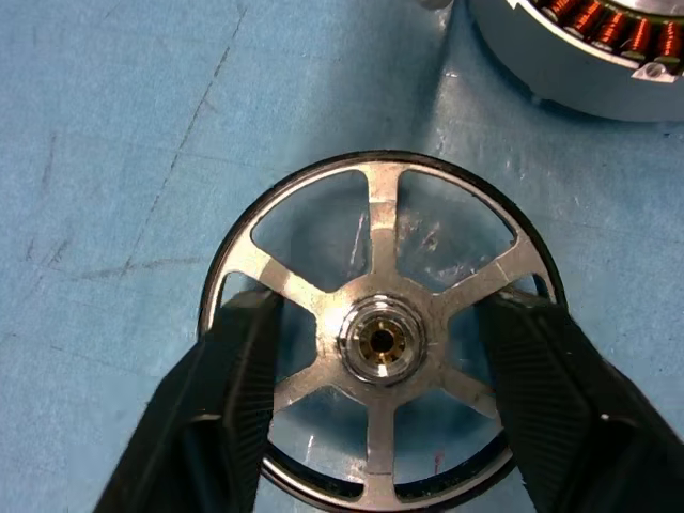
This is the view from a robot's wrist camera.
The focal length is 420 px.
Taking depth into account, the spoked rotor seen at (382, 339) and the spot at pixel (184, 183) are 3.2 in apart.
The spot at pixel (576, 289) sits 4.5 in from the camera.
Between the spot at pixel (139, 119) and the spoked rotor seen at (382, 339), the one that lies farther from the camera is the spot at pixel (139, 119).
